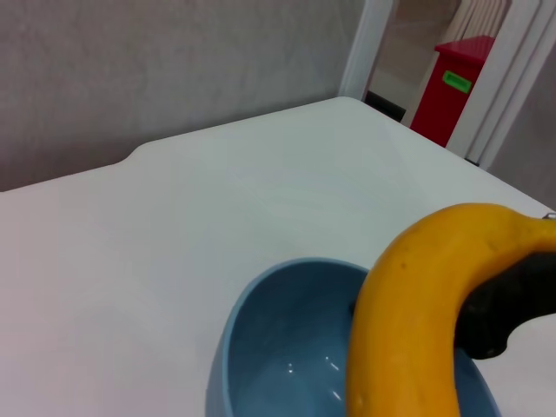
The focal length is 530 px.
the spot at (208, 69) camera distance (meters): 0.647
the spot at (28, 293) or the spot at (345, 221) in front: spot at (28, 293)
the spot at (508, 83) distance from viewpoint (meters): 1.384
distance camera to the spot at (458, 14) (meters): 1.968
depth to the spot at (277, 129) (meters): 0.720
the spot at (292, 210) depth (meters): 0.568
est. distance the spot at (28, 293) to the spot at (292, 210) (meters): 0.269
